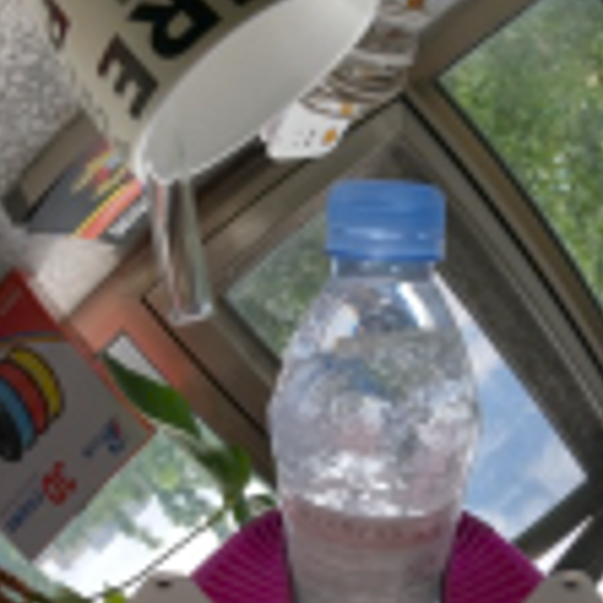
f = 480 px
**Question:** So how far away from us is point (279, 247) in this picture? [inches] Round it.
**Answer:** About 31 inches.

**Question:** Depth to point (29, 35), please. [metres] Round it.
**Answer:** That's 0.18 metres.

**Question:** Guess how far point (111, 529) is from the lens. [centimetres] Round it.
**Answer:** It's roughly 71 centimetres from the lens.

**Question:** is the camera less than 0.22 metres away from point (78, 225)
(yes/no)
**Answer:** No

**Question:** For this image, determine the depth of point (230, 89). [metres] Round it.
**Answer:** 0.15 metres from the camera.

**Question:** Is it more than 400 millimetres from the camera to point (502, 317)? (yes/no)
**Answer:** Yes

